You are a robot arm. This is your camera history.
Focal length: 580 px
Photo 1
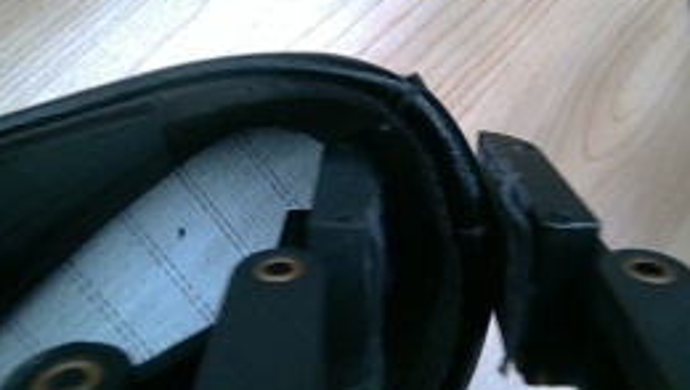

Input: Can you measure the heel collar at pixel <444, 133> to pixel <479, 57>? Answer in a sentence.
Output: The vector from the heel collar at pixel <444, 133> to pixel <479, 57> has a length of 11.1 cm.
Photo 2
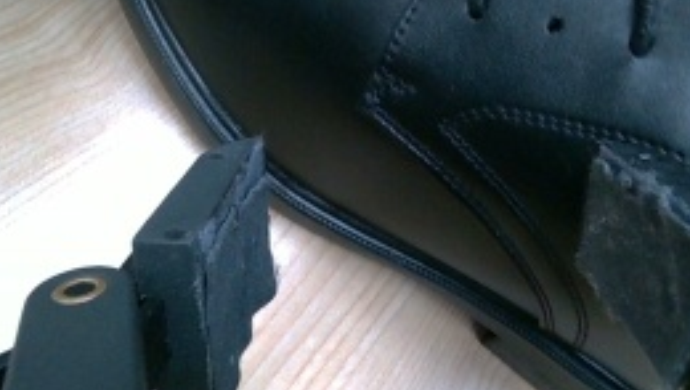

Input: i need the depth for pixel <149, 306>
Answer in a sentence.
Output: Relative to the camera, pixel <149, 306> sits at a depth of 7.3 cm.
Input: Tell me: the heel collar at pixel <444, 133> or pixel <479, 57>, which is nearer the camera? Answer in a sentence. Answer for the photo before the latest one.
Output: Between the heel collar at pixel <444, 133> and pixel <479, 57>, the one closer to the camera is the heel collar at pixel <444, 133>.
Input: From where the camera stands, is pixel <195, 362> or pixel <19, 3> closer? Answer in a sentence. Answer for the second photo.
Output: Of pixel <195, 362> and pixel <19, 3>, the camera is closer to pixel <195, 362>.
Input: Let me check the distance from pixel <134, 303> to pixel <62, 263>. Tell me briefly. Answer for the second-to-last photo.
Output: Straight-line distance, pixel <134, 303> to pixel <62, 263>: 2.1 cm.
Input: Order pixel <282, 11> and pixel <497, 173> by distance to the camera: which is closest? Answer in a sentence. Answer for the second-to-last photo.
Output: Comparing pixel <282, 11> with pixel <497, 173>, the nearer to the camera is pixel <497, 173>.
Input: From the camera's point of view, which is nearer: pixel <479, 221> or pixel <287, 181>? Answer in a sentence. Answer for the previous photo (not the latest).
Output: Looking at pixel <479, 221> and pixel <287, 181>, what sits nearer the lens is pixel <479, 221>.
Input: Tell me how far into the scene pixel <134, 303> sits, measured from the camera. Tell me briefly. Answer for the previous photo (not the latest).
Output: In camera coordinates, pixel <134, 303> has a depth of 15.6 cm.
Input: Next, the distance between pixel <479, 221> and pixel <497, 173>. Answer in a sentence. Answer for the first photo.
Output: The segment joining pixel <479, 221> and pixel <497, 173> has a length of 0.9 cm.
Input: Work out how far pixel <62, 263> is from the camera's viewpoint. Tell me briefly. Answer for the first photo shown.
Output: Pixel <62, 263> lies at roughly 15.0 cm from the camera.
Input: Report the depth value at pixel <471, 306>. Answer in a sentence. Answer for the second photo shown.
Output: From where the picture was taken, pixel <471, 306> is about 16.6 cm away.
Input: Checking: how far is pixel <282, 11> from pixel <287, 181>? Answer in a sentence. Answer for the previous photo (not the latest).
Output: The actual distance between pixel <282, 11> and pixel <287, 181> is close to 5.5 cm.
